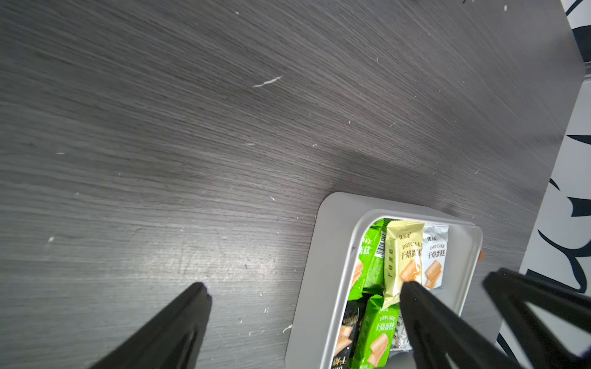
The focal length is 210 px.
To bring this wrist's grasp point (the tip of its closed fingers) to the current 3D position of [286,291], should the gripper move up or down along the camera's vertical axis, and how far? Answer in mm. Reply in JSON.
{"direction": "down", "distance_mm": 49}

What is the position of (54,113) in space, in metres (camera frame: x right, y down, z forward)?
(-0.129, -0.033, 0.109)

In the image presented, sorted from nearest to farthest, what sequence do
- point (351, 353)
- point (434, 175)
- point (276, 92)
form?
point (276, 92) < point (351, 353) < point (434, 175)

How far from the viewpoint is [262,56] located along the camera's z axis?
15.1cm

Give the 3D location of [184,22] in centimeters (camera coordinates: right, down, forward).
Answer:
(-7.0, -9.1, 12.7)

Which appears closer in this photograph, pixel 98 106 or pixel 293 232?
pixel 98 106

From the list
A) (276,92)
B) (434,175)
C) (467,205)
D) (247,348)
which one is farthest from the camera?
(467,205)

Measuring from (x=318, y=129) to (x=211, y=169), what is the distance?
0.093m

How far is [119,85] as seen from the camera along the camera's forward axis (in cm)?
11.9

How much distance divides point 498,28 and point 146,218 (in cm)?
45.8

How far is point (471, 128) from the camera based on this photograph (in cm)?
29.3

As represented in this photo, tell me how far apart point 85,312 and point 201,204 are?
0.091m

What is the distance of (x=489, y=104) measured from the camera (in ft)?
0.998

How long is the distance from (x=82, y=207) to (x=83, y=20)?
0.314ft

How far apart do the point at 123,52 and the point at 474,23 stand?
368 millimetres

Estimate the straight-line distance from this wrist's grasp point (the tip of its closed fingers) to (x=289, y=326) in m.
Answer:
0.140

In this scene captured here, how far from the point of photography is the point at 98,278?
0.129 metres

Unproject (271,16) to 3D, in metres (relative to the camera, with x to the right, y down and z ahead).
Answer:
(-0.019, -0.111, 0.149)

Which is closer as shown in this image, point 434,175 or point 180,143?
point 180,143

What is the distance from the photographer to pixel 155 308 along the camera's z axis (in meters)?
0.147

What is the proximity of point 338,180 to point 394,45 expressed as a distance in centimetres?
13.8

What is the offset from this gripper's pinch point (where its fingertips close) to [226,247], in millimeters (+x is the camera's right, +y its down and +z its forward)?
(-56, -1, 67)

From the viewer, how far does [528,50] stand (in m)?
0.331

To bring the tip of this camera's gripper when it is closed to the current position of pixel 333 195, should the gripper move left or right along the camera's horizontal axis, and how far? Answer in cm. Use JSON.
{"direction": "right", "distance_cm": 3.4}

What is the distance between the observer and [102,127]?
119 mm

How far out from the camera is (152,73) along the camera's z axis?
0.409ft

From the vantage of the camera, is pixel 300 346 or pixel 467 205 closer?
pixel 300 346
